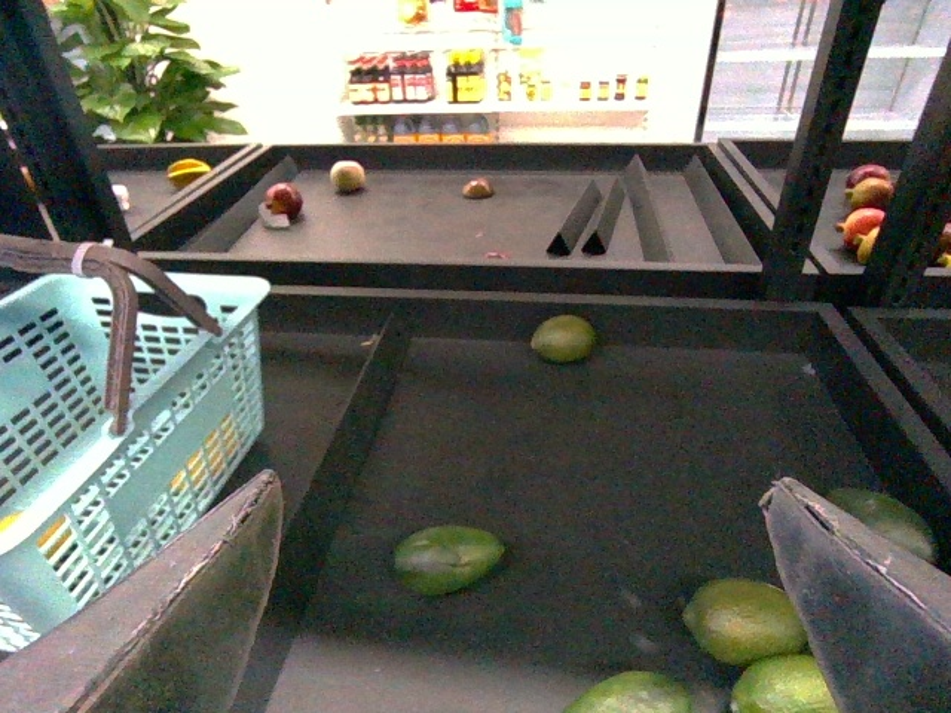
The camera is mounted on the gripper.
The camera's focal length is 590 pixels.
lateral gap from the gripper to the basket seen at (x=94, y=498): left by 0.278 meters
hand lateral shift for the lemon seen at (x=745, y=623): right by 0.190 meters
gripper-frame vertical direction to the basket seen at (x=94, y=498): down
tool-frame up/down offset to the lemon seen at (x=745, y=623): down by 0.312 meters
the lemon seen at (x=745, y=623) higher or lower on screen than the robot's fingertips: lower
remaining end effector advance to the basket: 0.234 meters
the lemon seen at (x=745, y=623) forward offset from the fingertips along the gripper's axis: 0.204 meters
